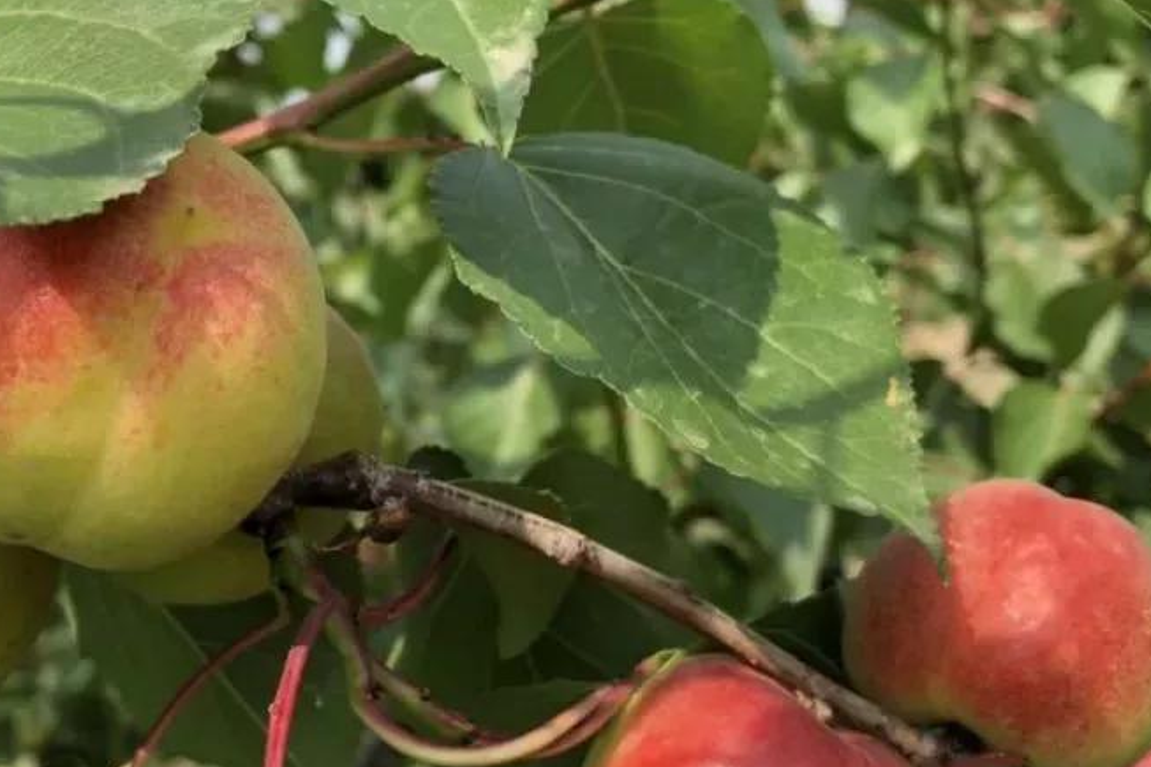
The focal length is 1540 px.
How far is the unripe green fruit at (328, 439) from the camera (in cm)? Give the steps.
Edges: (360, 338), (154, 604)
Physical size ~ 4.2 cm
Apparent size = sqrt((360 - 154)**2 + (604 - 338)**2) = 336 px
Depth = focal length * physical size / apparent size = 1540 * 4.2 / 336 = 19.2 cm
